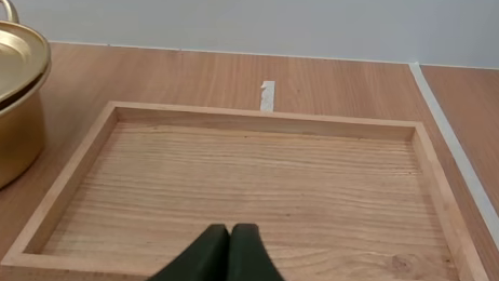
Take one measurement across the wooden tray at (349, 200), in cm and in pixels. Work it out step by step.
Physical size ~ 25.9 cm
Opposite edges: (46, 195), (464, 224)
Size in pixels = sqrt((464 - 46)**2 + (224 - 195)**2) = 419 px
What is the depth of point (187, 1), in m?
0.444
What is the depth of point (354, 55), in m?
0.478
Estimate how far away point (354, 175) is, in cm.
31.1
